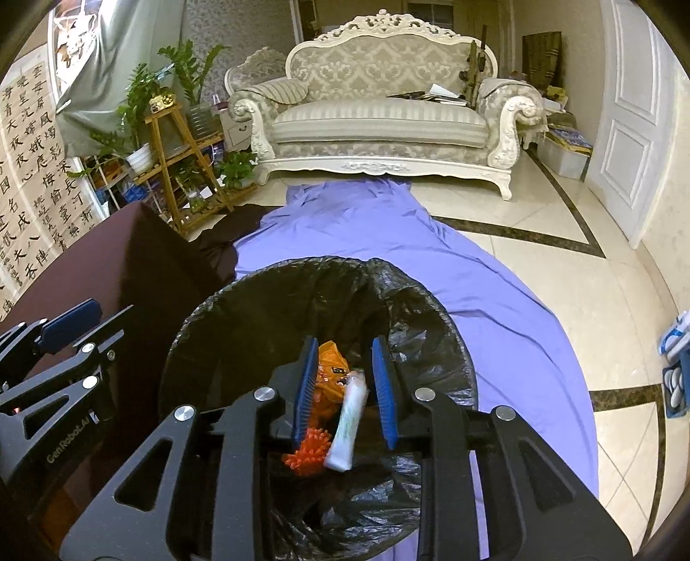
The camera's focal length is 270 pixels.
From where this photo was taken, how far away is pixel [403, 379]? It's about 3.5 in away.
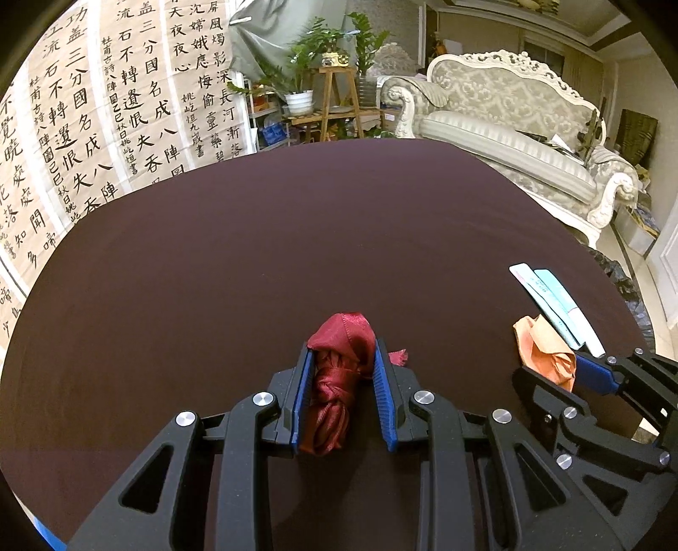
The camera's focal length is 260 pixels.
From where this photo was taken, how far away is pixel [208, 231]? It's about 8.7 in away.
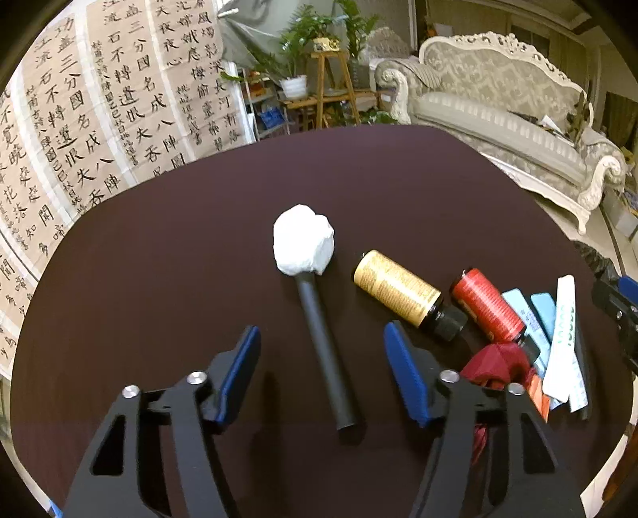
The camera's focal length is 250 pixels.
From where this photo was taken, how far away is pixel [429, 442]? It's about 3.5 in away.
